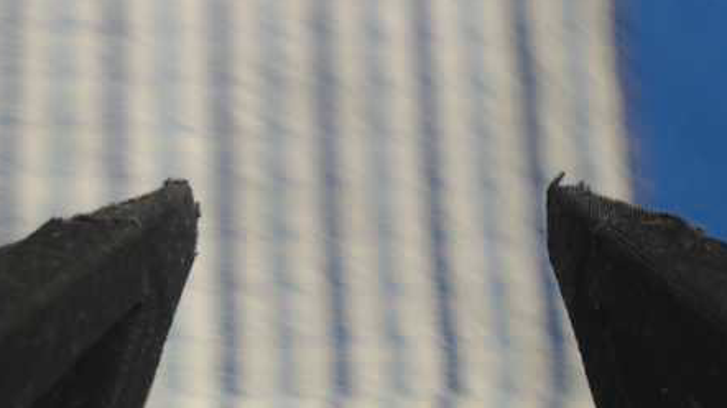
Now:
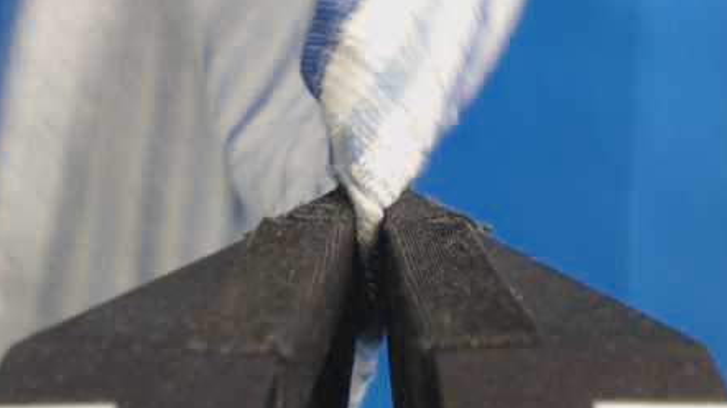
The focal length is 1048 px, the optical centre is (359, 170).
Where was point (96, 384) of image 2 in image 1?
on the gripper
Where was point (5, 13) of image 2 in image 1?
out of view
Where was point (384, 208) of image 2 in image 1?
moved
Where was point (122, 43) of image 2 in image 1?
out of view
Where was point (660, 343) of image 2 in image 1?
on the gripper
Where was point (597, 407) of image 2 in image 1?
on the gripper
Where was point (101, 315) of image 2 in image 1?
on the gripper
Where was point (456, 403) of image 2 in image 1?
on the gripper
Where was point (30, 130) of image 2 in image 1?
out of view
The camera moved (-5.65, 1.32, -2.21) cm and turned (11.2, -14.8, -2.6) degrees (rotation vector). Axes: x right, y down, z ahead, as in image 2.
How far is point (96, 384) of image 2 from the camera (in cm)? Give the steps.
Same point in image 1: it moves with the camera, so can't triangulate
Estimated depth ≈ 8.9 cm
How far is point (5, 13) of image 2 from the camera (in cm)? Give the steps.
Same point in image 1: out of view, so can't triangulate
Estimated depth ≈ 33.4 cm
